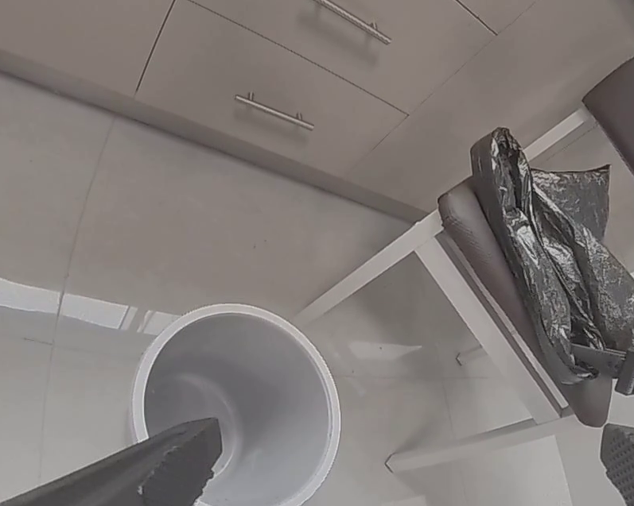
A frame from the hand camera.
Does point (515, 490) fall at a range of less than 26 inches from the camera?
no
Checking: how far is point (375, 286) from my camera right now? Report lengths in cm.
97.3 centimetres or so.
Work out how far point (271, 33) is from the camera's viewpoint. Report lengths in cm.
58.8 centimetres or so.
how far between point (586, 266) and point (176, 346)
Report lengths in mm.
501 millimetres or so.
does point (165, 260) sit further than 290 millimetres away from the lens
yes
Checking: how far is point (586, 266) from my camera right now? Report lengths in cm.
Approximately 43.6 centimetres.
